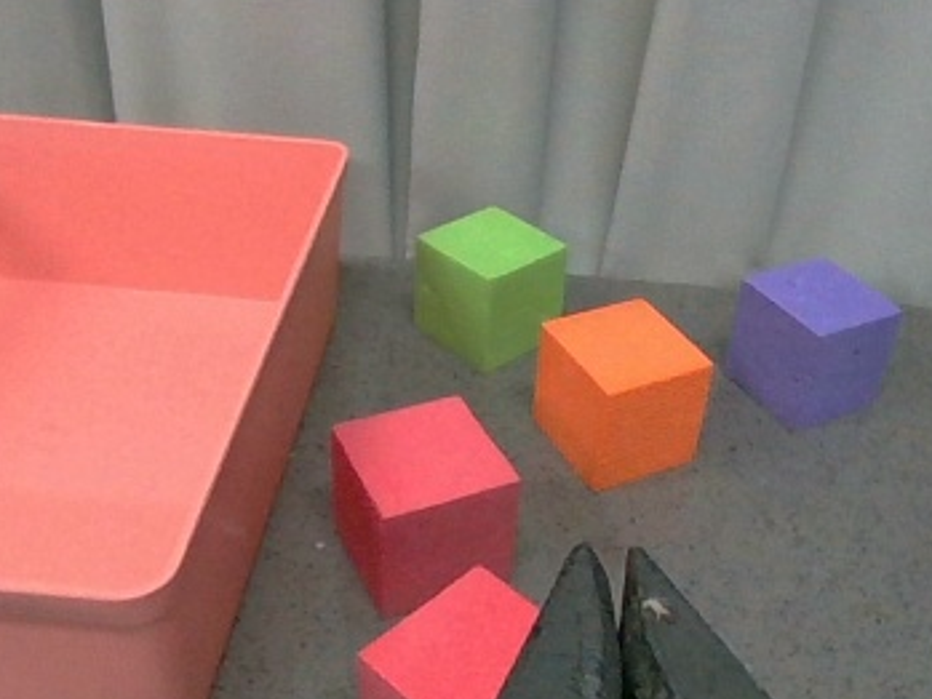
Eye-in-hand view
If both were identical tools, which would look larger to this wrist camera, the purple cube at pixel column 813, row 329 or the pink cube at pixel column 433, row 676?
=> the pink cube
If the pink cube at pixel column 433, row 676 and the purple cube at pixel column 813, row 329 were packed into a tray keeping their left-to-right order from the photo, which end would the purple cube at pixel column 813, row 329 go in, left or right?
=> right
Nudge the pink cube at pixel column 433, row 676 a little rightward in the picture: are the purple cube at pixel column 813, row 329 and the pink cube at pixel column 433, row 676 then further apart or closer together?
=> closer together
